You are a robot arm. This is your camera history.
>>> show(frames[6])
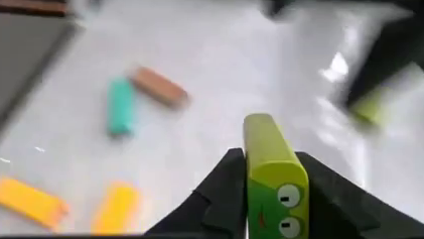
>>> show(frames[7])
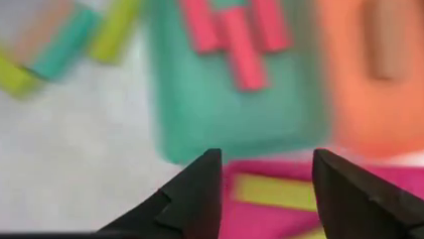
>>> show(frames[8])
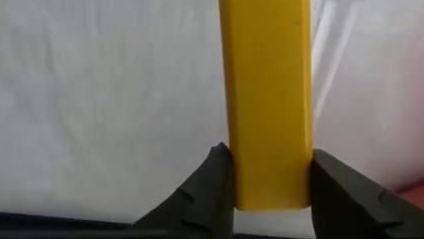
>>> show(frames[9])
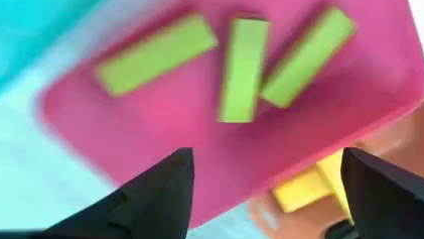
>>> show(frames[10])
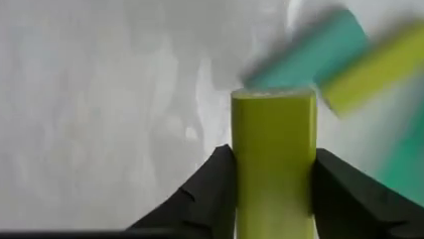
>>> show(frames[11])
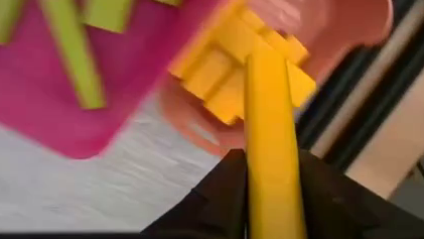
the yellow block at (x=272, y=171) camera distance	8.0 cm
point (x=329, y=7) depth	25.5 cm
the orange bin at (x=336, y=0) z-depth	24.5 cm
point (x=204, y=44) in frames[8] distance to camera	18.1 cm
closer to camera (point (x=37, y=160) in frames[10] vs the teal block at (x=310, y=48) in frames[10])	the teal block at (x=310, y=48) in frames[10]
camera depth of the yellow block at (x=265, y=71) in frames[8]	9.0 cm
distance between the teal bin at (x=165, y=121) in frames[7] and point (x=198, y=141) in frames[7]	3.8 cm
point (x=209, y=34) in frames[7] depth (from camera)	29.1 cm
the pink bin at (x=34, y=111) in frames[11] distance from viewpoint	21.4 cm
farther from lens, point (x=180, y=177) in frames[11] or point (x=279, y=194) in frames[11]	point (x=180, y=177) in frames[11]
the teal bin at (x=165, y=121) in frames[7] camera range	28.7 cm
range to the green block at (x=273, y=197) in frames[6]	7.9 cm
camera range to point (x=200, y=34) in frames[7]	29.2 cm
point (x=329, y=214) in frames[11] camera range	7.3 cm
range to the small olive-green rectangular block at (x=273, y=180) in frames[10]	9.4 cm
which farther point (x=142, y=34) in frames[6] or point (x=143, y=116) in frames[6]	point (x=142, y=34) in frames[6]
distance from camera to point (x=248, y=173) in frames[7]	29.7 cm
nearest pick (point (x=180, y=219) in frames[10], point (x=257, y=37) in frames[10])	point (x=180, y=219) in frames[10]
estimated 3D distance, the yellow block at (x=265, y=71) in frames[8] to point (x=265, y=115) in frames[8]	1.3 cm
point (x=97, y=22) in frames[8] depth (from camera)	17.7 cm
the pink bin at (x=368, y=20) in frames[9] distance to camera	20.4 cm
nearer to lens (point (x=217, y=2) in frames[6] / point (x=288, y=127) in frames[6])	point (x=288, y=127) in frames[6]
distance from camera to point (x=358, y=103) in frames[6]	12.2 cm
